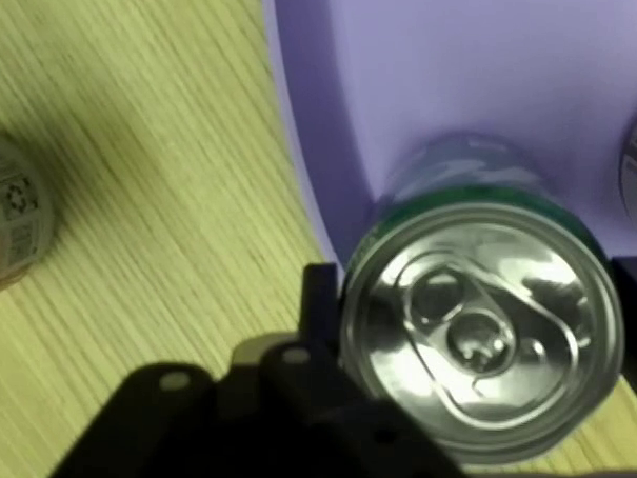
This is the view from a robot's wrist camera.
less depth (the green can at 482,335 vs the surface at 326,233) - The green can at 482,335
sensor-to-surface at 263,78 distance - 253 mm
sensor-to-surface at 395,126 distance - 248 mm
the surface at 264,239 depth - 266 mm
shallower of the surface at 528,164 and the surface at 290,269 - The surface at 528,164
